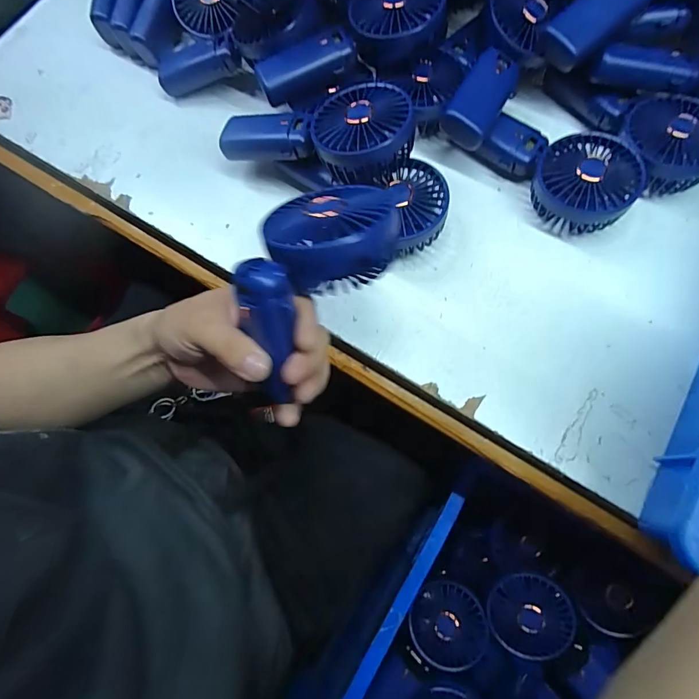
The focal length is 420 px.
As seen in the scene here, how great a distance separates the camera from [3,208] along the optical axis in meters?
0.719

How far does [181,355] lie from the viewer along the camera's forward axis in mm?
284

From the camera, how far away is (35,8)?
53.7cm

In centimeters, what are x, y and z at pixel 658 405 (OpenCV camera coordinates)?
(25.5, 4.6, 34.6)

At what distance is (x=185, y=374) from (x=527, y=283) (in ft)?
1.002

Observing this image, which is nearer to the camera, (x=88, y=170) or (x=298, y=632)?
(x=298, y=632)

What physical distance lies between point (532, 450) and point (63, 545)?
347mm

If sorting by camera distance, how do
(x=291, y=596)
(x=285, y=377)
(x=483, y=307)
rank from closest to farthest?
1. (x=285, y=377)
2. (x=483, y=307)
3. (x=291, y=596)

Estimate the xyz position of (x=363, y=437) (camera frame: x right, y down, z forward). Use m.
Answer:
(0.018, 0.114, 0.540)

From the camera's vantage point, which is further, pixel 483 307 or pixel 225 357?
pixel 483 307

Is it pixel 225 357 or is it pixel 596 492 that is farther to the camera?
pixel 596 492

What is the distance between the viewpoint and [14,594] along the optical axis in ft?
0.743

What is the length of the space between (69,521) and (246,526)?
0.175 meters

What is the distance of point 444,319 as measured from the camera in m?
0.379

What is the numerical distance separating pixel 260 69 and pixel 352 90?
0.097 m

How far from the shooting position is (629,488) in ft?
1.082

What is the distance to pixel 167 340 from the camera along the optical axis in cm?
28.0

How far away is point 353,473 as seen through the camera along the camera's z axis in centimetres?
50.8

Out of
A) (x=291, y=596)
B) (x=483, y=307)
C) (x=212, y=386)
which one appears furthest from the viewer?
(x=291, y=596)

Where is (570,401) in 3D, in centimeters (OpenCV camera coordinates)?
(18.6, 4.4, 35.3)

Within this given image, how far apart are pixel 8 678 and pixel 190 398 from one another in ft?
1.098

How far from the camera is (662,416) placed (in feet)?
1.128

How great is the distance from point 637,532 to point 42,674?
39.9 centimetres
